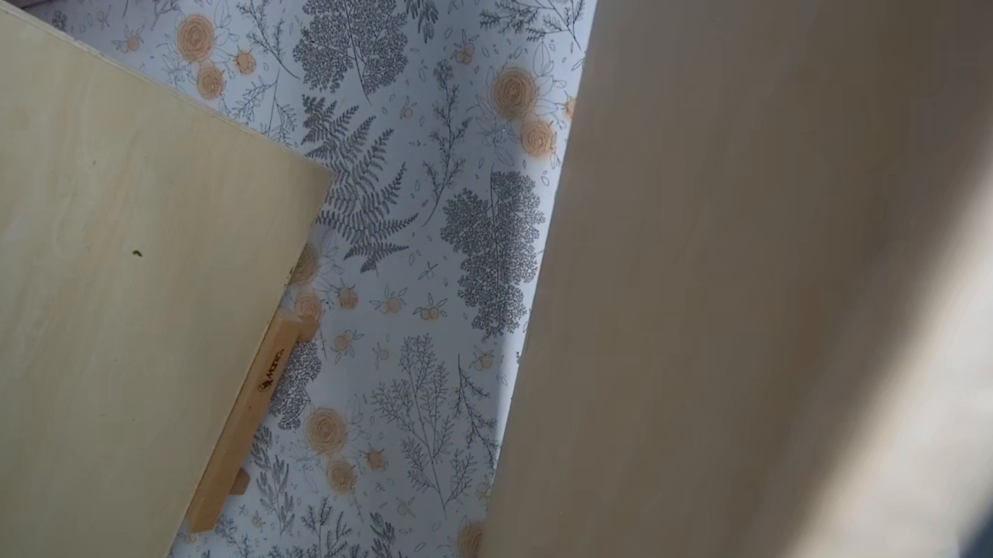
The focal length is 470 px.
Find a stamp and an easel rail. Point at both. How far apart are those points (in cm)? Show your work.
Stamp: at (270, 372), depth ≈ 38.7 cm
Easel rail: at (232, 445), depth ≈ 39.1 cm
Offset in the image plane ≈ 6.7 cm
Depth offset = 39.1 - 38.7 = 0.4 cm
Straight-line distance = √(offset in the image plane² + depth offset²) = √(6.7² + 0.4²) = 6.7 cm
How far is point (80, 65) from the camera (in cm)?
24.3
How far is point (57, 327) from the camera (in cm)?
28.0
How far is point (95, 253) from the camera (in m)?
0.28
